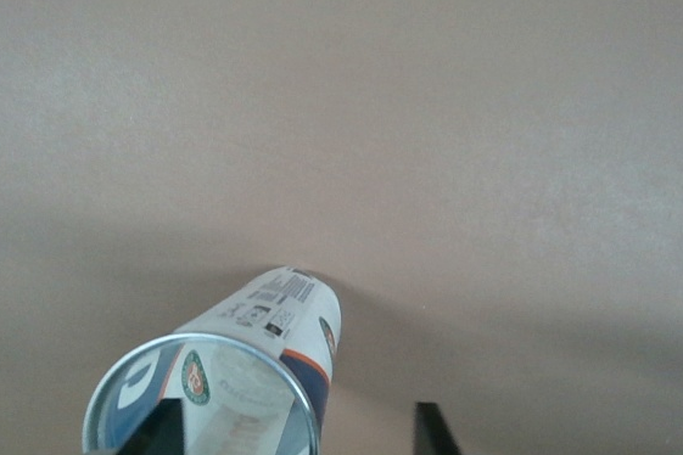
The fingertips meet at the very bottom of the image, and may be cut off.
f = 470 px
Q: Compute the lateral displacement of the tennis can at (281, 324) from the center of the fingertips. [millimeters] Tell me briefly.
A: From here, 10 millimeters to the left.
Q: If the gripper moves 70 millimeters in the direction it points, is it still short of the tennis can at (281, 324), or not? (yes/no)
A: No.
